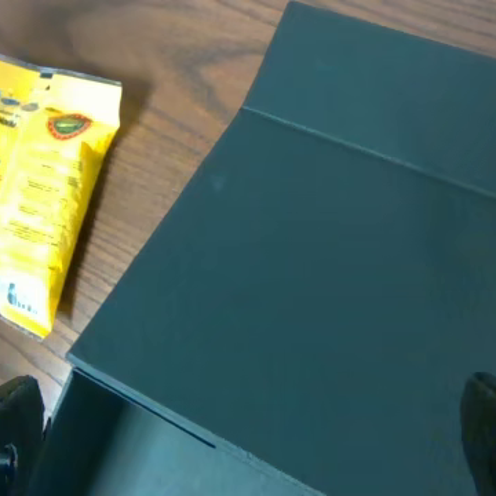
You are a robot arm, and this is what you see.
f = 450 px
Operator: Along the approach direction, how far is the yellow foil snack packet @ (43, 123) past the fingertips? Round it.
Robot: Approx. 9 inches
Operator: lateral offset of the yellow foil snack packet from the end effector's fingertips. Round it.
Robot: 5 inches to the left
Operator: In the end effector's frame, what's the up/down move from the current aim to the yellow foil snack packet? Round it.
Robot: 1 inch up
